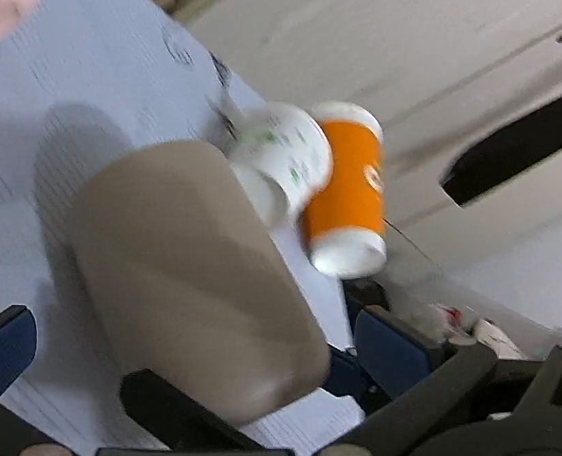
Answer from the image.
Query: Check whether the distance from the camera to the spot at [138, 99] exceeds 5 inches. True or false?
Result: true
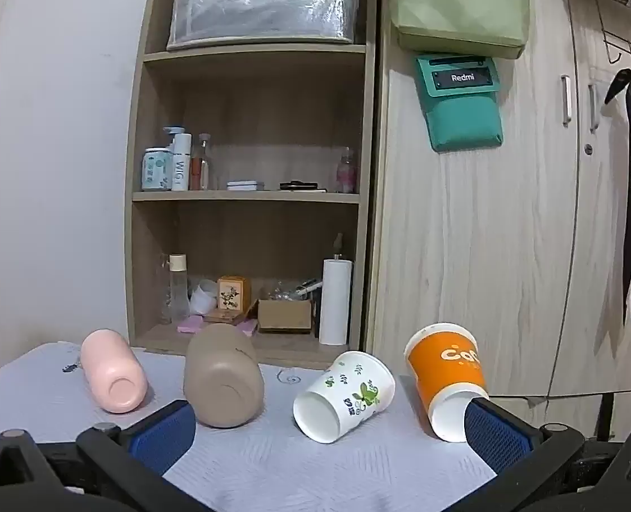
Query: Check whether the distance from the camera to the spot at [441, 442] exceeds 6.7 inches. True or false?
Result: true
